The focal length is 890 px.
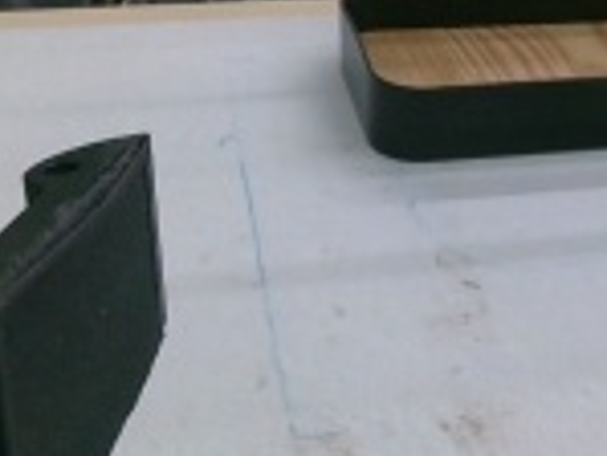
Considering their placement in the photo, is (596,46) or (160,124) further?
(596,46)

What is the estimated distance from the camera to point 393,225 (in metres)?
0.295

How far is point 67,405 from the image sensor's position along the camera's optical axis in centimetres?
7.9

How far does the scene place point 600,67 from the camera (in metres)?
0.370

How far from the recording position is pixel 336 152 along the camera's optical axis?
1.095 ft

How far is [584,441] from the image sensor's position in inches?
8.70

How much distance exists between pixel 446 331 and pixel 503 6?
198 millimetres

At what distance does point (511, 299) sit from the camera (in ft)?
0.870

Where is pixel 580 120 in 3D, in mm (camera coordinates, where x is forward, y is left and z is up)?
(320, -104, 40)

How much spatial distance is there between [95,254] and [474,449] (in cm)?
16.0

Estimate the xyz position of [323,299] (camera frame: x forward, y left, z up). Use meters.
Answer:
(0.268, -0.007, -0.021)

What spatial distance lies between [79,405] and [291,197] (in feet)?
0.755

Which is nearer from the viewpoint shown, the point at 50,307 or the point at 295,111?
the point at 50,307

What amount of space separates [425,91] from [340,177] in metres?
0.044

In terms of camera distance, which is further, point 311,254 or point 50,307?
point 311,254

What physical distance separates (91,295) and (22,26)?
423 millimetres

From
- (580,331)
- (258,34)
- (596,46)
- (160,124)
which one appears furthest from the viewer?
(258,34)

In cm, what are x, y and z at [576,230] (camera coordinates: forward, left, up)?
(29.1, -9.2, -0.1)

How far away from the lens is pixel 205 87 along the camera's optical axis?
1.236 feet

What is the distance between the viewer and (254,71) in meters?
0.388

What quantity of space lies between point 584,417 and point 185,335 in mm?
111

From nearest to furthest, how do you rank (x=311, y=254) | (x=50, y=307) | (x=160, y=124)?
1. (x=50, y=307)
2. (x=311, y=254)
3. (x=160, y=124)

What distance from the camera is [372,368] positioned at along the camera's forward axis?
9.61 inches
